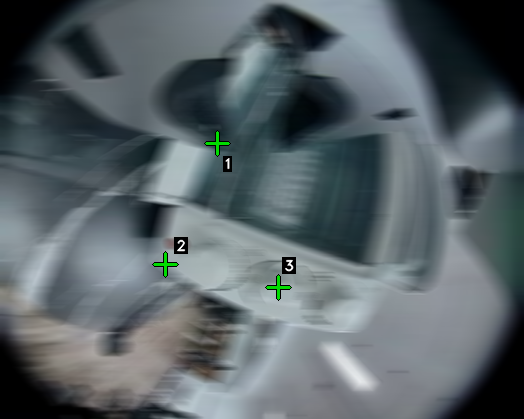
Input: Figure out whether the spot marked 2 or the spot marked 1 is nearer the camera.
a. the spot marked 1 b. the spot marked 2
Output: a.
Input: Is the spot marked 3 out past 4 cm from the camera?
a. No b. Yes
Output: b.
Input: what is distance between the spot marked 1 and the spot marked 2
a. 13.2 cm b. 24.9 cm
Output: a.
